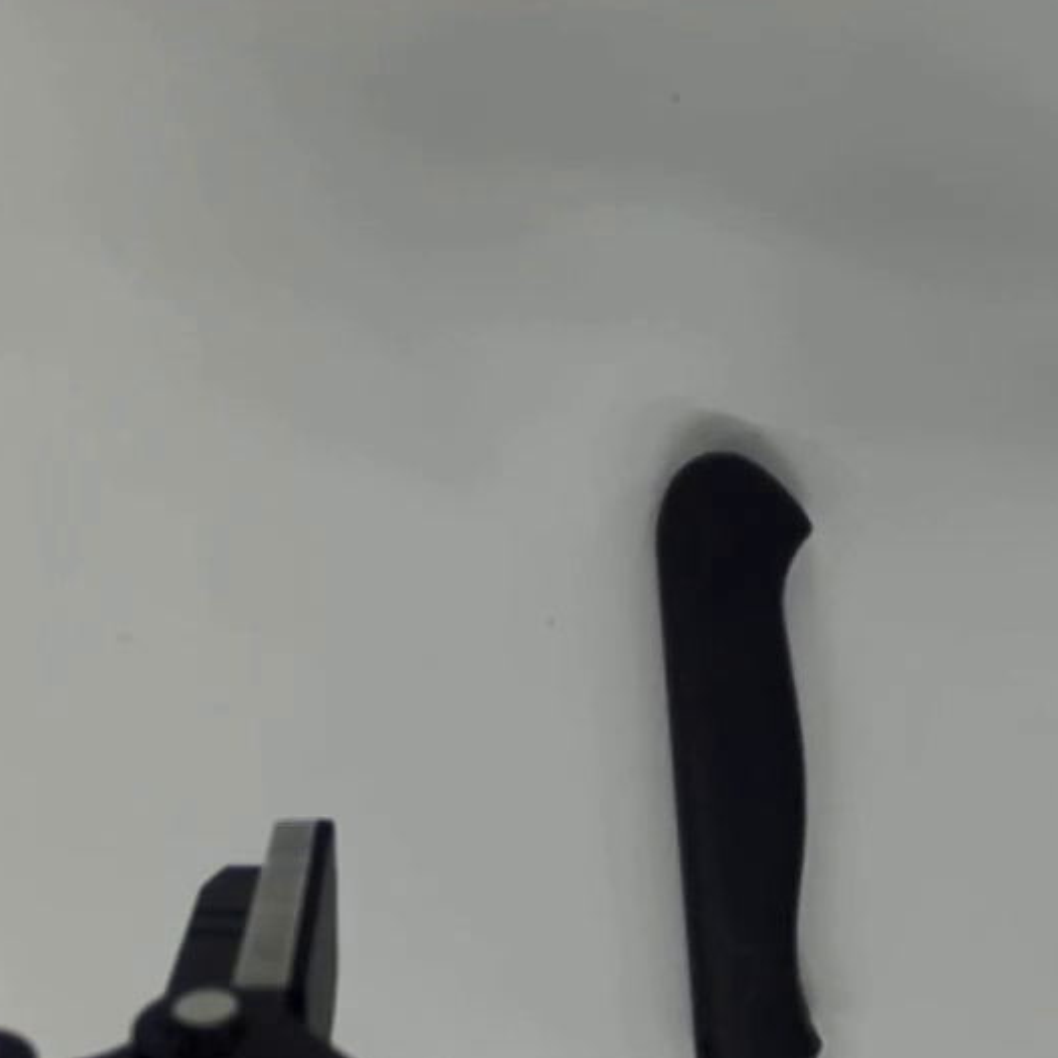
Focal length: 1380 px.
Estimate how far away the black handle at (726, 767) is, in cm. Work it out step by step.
Real size: about 2.1 cm
Edges: (675, 769), (803, 766)
Size in pixels = sqrt((803 - 675)^2 + (769 - 766)^2) = 128 px
Distance = focal length * real size / size in pixels = 1380 * 2.1 / 128 = 22.6 cm
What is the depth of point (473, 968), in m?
0.233
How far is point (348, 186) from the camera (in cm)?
21.5
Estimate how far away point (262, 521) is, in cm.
22.3
